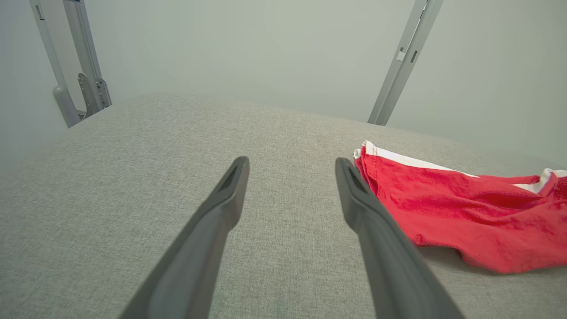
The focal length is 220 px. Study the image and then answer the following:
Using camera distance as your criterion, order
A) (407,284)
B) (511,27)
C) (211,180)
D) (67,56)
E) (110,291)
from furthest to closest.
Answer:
(67,56) → (511,27) → (211,180) → (110,291) → (407,284)

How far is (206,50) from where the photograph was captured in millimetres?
679

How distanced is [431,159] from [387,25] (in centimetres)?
45.6

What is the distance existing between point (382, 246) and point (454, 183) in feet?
0.899

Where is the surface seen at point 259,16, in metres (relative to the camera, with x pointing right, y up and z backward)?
(-0.068, 0.395, -0.619)

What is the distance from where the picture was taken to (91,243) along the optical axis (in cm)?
17.1

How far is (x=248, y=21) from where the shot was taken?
2.059ft

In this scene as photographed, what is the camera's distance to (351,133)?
392mm

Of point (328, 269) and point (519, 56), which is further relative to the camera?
point (519, 56)

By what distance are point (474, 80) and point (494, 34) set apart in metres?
0.136

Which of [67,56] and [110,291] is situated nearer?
[110,291]

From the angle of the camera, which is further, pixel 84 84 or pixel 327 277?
pixel 84 84

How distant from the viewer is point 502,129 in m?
0.744

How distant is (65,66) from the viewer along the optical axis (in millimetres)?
652

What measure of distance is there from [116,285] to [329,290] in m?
0.162

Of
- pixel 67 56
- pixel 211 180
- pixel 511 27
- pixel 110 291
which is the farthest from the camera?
pixel 67 56

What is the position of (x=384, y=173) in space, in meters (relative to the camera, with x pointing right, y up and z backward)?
(0.132, -0.027, -0.282)

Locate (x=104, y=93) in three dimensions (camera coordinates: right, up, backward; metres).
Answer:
(-0.667, 0.218, -0.779)

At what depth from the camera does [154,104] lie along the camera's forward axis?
38.9cm

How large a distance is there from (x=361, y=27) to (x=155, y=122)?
599 millimetres

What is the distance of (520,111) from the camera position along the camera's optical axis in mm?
705

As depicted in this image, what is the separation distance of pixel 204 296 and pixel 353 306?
153 millimetres

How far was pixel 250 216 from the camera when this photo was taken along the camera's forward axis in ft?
0.698
